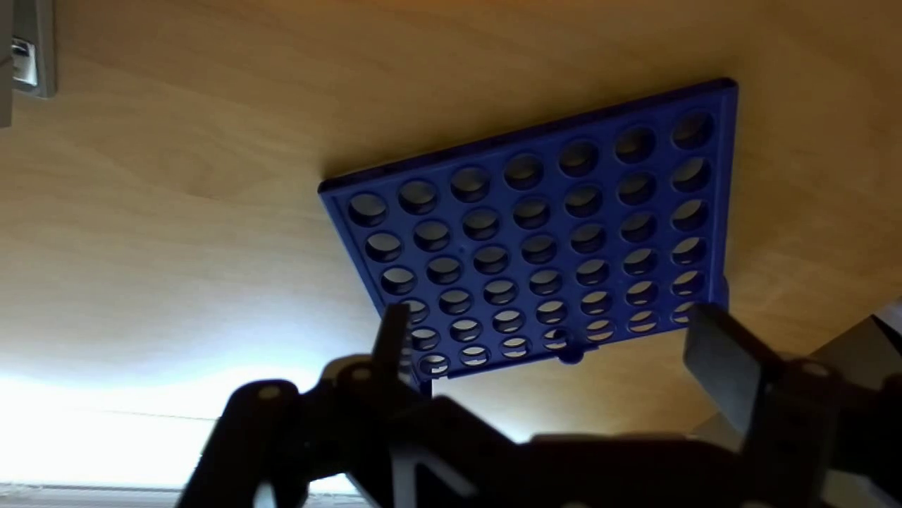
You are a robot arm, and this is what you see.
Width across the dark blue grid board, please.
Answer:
I'd estimate 25.9 centimetres.
